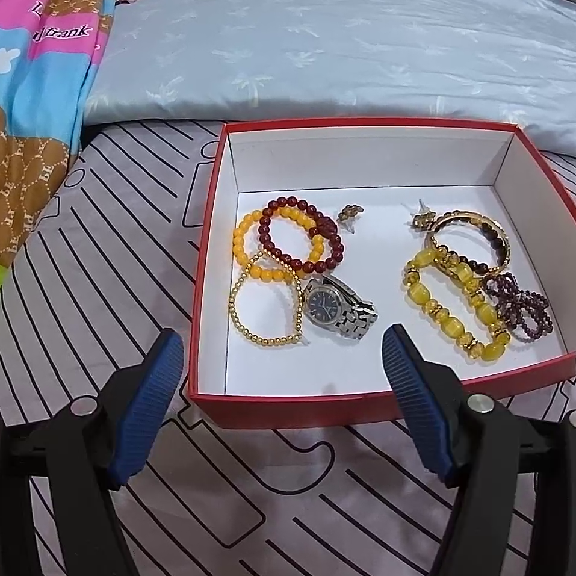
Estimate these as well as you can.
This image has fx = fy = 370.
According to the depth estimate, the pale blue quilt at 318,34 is 42.3 centimetres from the camera.
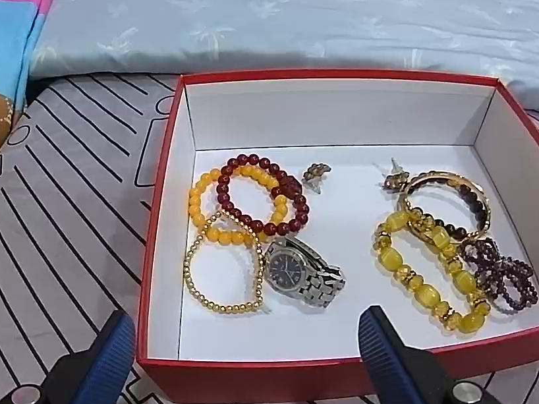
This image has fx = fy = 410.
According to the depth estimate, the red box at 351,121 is 27.1 centimetres from the camera.
